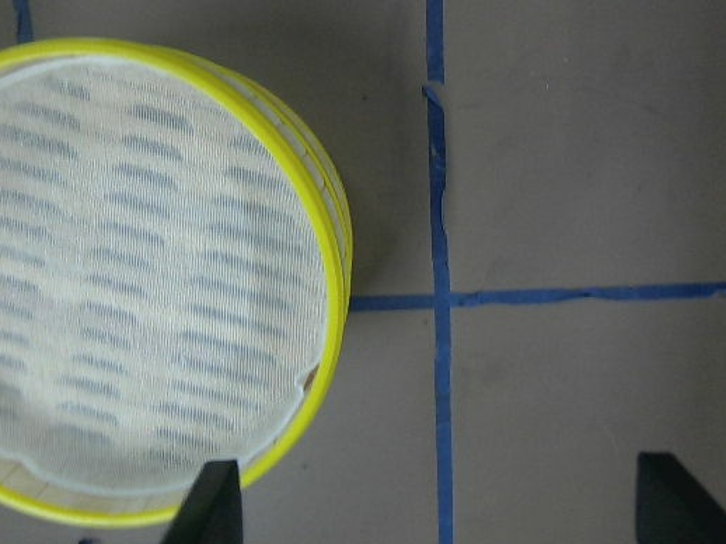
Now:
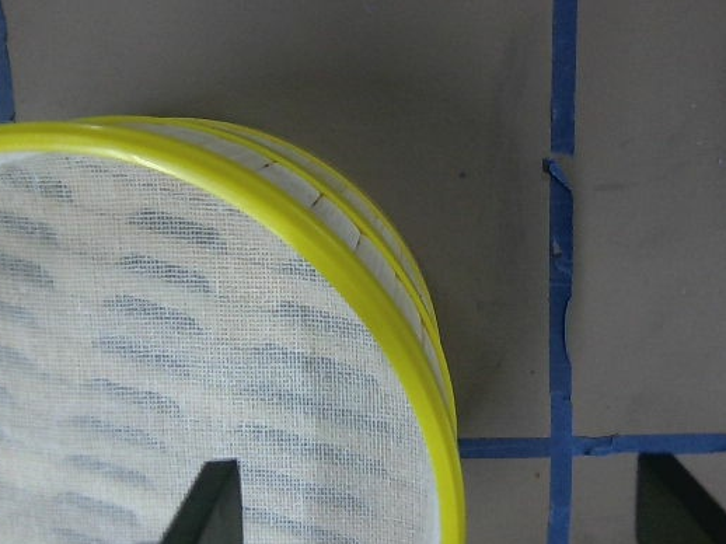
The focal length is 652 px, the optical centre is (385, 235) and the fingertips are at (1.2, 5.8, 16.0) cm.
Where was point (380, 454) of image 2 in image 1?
[295, 269]
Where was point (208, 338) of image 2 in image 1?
[181, 192]
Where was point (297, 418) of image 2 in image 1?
[241, 245]
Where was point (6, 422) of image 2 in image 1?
[46, 253]
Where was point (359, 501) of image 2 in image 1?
[283, 302]
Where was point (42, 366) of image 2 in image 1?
[70, 213]
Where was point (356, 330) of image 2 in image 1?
[278, 183]
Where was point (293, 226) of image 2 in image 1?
[237, 105]
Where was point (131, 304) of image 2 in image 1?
[130, 169]
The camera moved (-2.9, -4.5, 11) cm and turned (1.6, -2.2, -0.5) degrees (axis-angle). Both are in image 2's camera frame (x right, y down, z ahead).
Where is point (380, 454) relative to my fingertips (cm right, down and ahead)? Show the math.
Match in image 1: (295, 269)
Lens distortion: small
With the camera's turn undone = (295, 269) rotated by (-1.6, 2.2, 0.5) degrees = (320, 286)
Shift in y = 286 − 454 = -168 px
Pixels from centre = 286 − 235 = 51 px
Depth = (focal length × move down − pixels from centre × move ahead) ÷ shift = (652 × (-4.5) − 51 × 11) ÷ (-168) = (-2934 − 561) ÷ (-168) = -3495 ÷ (-168) = 20.8 cm
Right of the camera = (x − centre x) × depth ÷ focal length = (380 − 385) × 20.8 ÷ 652 = -0.2 cm
Down from the camera = (y − centre y) × depth ÷ focal length = (454 − 235) × 20.8 ÷ 652 = 7.0 cm
From the fingertips = (right, down, depth) − fingertips = (-0.2, 7.0, 20.8) − (1.2, 5.8, 16.0) = (-1.4, 1.2, 4.8) cm
Would the fingertips close on that exact spot? no
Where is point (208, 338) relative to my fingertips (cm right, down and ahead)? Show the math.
Match in image 1: (181, 192)
Lens distortion: small
With the camera's turn undone = (181, 192) rotated by (-1.6, 2.2, 0.5) degrees = (209, 209)
Shift in y = 209 − 338 = -129 px
Pixels from centre = 209 − 235 = -26 px
Depth = (focal length × move down − pixels from centre × move ahead) ÷ shift = (652 × (-4.5) − (-26) × 11) ÷ (-129) = (-2934 − (-286)) ÷ (-129) = -2648 ÷ (-129) = 20.5 cm
Right of the camera = (x − centre x) × depth ÷ focal length = (208 − 385) × 20.5 ÷ 652 = -5.6 cm
Down from the camera = (y − centre y) × depth ÷ focal length = (338 − 235) × 20.5 ÷ 652 = 3.2 cm
From the fingertips = (right, down, depth) − fingertips = (-5.6, 3.2, 20.5) − (1.2, 5.8, 16.0) = (-6.8, -2.6, 4.5) cm
Would the fingertips close on that exact spot? no
